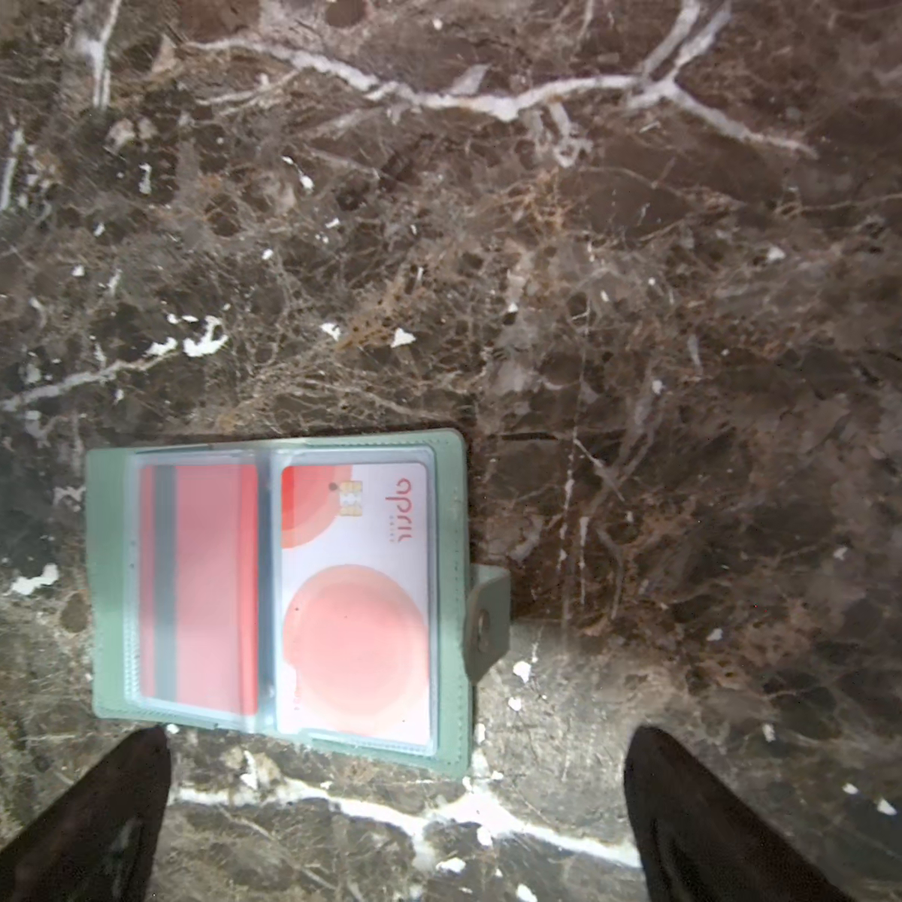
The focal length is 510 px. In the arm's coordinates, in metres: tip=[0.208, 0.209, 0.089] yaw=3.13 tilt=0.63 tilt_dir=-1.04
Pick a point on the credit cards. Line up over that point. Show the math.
Credit cards: at (355, 602)
Going straight down, the gripper lands at: (462, 656)
Gap right in the image ≈ -0.039 m
Gap up in the image ≈ 0.012 m
Image right, in the arm's axes = (cos(yaw), sin(yaw)) = (cos(3.13), sin(3.13)) = (-1.000, 0.012)
Image up, in the arm's axes = (-sin(yaw), cos(yaw)) = (-0.012, -1.000)
Move = gap right * image right + gap up * image up = -0.039 * (-1.000, 0.012) + 0.012 * (-0.012, -1.000) = (0.039, -0.012) m
New position = tip + move = (0.208, 0.209) + (0.039, -0.012) = (0.247, 0.197) m
Distance to move = sqrt(0.039^2 + (-0.012)^2) = 0.041 m
Already lined up (within 0.02 m)? 0.041 >= 0.02, so no
